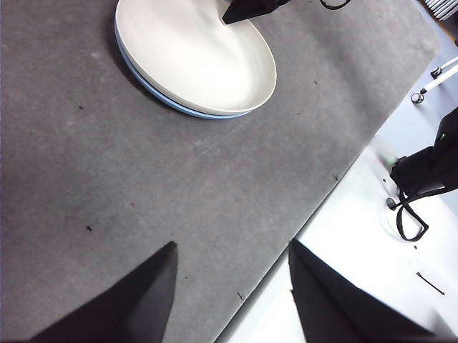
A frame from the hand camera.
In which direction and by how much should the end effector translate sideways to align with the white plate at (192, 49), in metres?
0.054 m left.
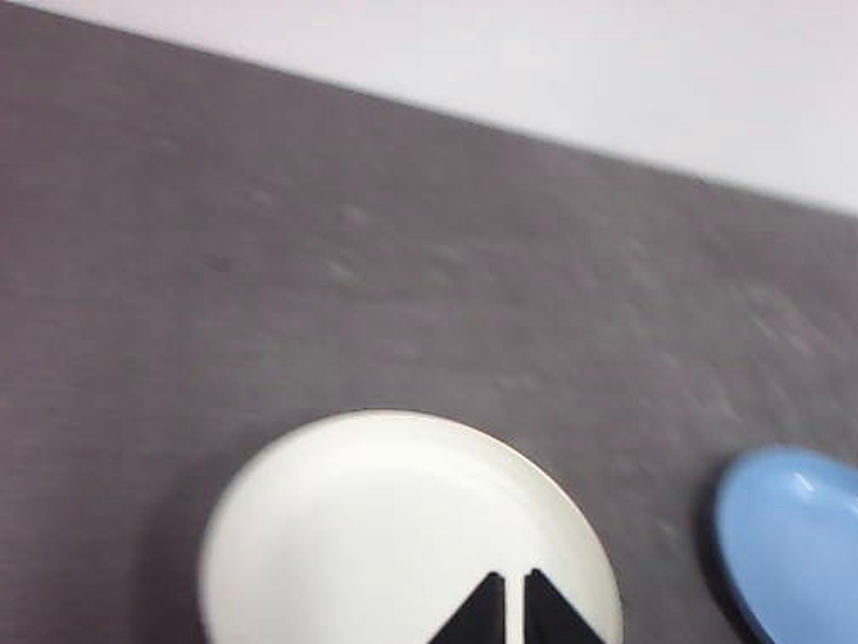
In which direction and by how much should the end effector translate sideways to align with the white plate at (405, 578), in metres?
0.057 m left.
